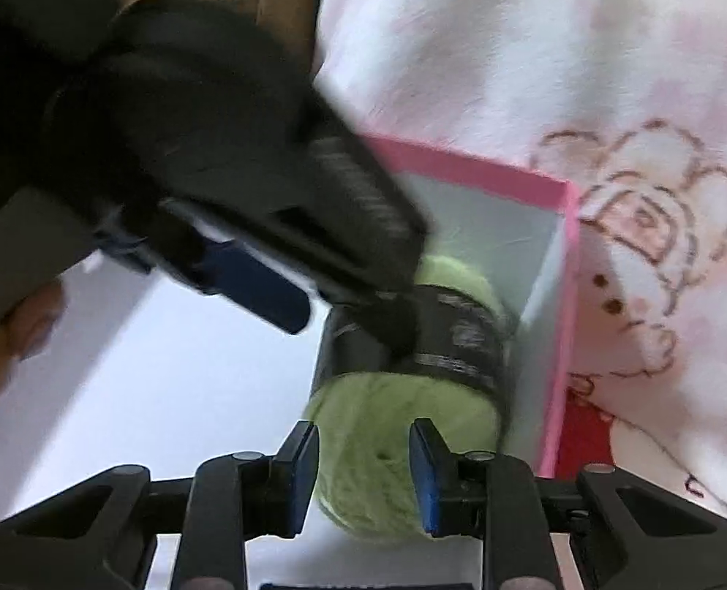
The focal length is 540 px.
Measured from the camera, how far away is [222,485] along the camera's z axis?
0.085m

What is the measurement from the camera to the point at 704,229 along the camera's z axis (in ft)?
0.576

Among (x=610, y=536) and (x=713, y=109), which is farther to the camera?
(x=713, y=109)

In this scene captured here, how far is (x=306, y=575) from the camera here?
0.193 metres

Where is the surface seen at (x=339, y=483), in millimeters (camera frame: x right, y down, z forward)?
(-7, 58, 160)

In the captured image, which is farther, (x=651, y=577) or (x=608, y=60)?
(x=608, y=60)

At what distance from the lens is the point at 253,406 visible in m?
0.244

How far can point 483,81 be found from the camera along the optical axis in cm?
19.7

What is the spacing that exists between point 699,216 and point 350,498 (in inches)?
6.34

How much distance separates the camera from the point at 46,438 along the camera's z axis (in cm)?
22.8

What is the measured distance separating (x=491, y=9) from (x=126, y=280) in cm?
23.7

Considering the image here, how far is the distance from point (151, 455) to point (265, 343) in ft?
0.260

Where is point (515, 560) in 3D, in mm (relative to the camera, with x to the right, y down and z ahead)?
(20, 35, 63)

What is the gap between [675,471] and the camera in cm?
21.4

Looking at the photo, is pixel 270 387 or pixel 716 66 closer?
pixel 716 66

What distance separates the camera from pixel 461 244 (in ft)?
0.690

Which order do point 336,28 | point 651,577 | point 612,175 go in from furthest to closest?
point 336,28 → point 612,175 → point 651,577

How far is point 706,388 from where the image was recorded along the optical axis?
188 mm

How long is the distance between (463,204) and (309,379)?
111 millimetres

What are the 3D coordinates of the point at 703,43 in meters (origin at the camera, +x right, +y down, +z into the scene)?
(0.121, -0.090, 0.151)

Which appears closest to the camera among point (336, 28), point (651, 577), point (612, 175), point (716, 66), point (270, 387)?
point (651, 577)

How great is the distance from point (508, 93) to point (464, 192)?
0.045 meters
